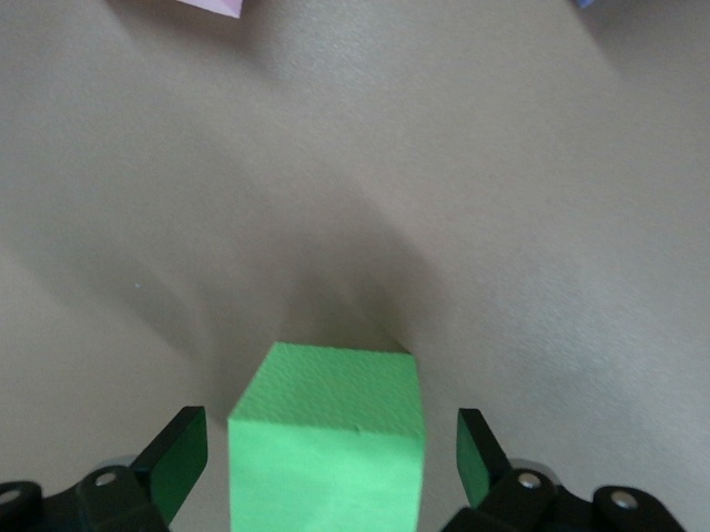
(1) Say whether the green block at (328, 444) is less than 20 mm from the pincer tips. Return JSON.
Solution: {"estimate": false}
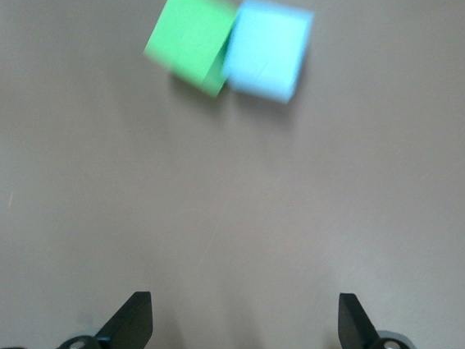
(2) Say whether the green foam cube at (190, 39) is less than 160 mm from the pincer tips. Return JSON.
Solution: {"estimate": false}
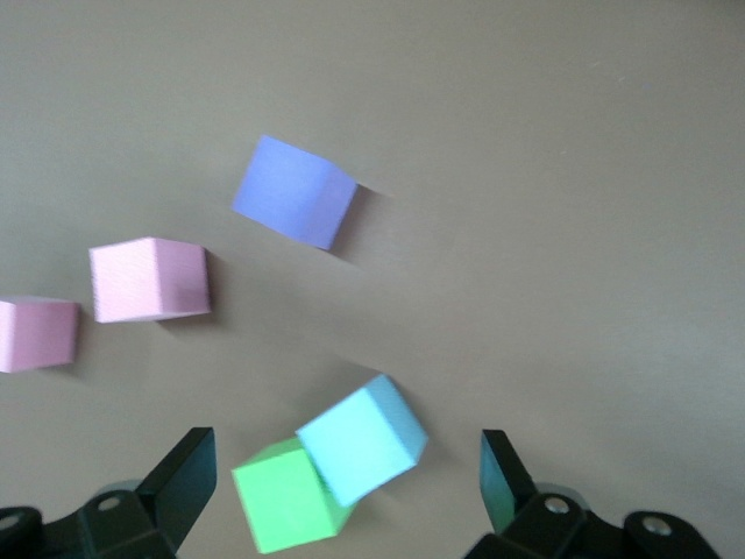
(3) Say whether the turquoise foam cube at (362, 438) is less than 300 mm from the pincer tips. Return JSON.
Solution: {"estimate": true}
